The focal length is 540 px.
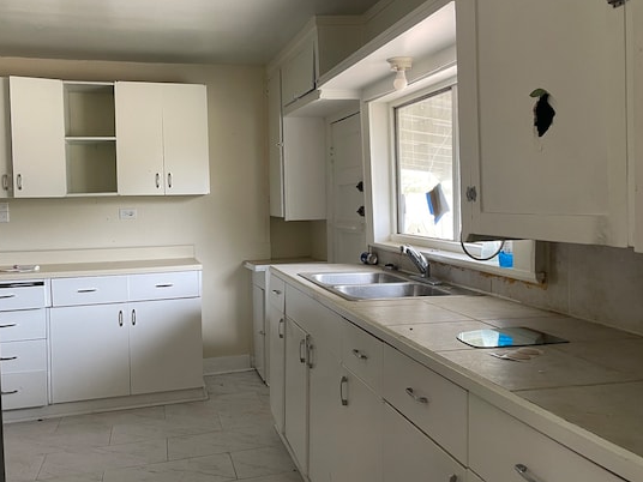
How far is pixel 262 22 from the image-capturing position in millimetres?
3117

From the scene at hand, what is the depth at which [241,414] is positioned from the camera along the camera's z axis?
3.45 m

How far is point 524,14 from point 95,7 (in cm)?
235

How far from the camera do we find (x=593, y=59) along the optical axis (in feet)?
3.66

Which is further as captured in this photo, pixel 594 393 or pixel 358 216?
pixel 358 216

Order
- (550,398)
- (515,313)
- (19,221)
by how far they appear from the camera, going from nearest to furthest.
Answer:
(550,398), (515,313), (19,221)

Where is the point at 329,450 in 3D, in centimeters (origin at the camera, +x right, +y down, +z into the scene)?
(3, 81, 214)

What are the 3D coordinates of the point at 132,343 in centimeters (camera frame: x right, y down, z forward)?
(-124, 67, 352)

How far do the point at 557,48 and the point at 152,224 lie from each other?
3404mm

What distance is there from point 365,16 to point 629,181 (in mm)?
2326

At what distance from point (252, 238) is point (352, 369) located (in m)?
2.58

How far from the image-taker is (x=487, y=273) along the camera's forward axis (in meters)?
2.07

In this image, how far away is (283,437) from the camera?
2.90 m

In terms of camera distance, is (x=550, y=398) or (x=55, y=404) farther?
(x=55, y=404)

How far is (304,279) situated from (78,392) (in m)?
1.89

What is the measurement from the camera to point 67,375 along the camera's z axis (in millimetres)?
3414

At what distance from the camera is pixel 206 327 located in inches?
168

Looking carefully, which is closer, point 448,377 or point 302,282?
point 448,377

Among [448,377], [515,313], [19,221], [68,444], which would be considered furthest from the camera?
[19,221]

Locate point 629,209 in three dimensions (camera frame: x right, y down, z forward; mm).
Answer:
(586, -61, 1057)

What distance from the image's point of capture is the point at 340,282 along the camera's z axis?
2.67m

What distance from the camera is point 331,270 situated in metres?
2.87

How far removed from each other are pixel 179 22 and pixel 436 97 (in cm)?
159
